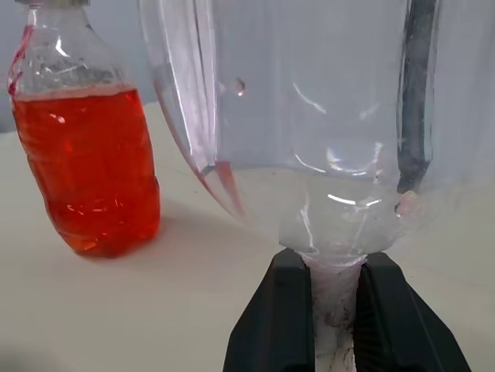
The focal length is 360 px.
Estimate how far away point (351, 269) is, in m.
0.076
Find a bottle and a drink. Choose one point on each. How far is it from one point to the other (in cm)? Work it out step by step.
Bottle: at (80, 119), depth ≈ 20.6 cm
Drink: at (84, 137), depth ≈ 21.1 cm
Offset in the image plane ≈ 0.9 cm
Depth offset = 21.1 - 20.6 = 0.5 cm
Distance = √(offset in the image plane² + depth offset²) = √(0.9² + 0.5²) = 1.0 cm
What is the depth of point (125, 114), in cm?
22.3
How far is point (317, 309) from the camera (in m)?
0.078
